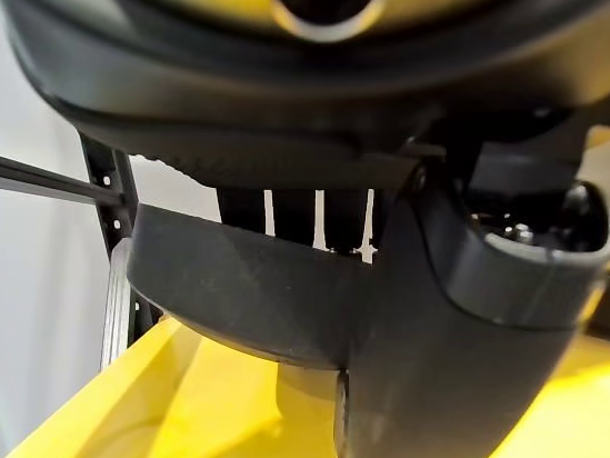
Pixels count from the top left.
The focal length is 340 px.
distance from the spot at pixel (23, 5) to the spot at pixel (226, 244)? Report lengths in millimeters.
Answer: About 53 millimeters
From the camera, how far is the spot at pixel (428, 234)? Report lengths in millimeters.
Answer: About 58 millimeters
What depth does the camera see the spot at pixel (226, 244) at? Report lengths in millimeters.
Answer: About 85 millimeters
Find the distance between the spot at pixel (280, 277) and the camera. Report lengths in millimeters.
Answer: About 81 millimeters
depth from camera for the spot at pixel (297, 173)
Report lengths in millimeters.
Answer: About 76 millimeters
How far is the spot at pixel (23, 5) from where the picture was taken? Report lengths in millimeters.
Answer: About 47 millimeters
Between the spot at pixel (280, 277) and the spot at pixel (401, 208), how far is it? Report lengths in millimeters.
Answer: About 34 millimeters
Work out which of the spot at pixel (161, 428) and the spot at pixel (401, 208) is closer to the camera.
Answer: The spot at pixel (401, 208)
